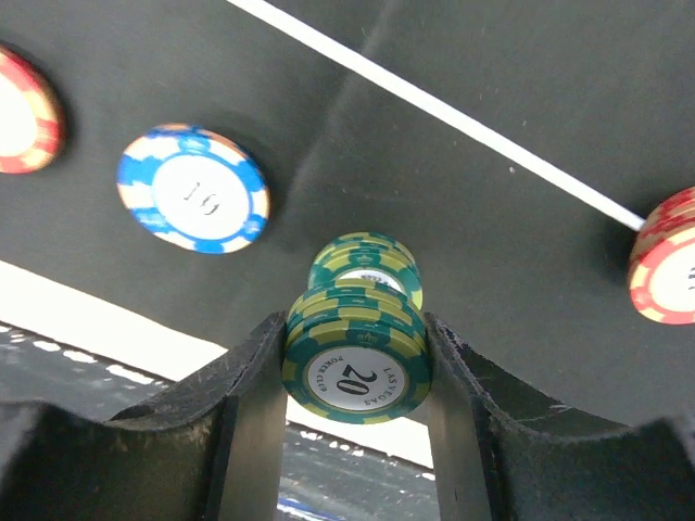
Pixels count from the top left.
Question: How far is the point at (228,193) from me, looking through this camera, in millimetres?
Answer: 144 millimetres

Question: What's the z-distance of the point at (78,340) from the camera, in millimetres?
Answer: 208 millimetres

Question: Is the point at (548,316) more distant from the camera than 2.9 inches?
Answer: yes

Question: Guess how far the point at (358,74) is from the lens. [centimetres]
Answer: 13.7 centimetres

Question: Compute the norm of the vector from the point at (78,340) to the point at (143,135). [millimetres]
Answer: 107 millimetres

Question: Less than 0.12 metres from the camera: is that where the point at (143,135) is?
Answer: no

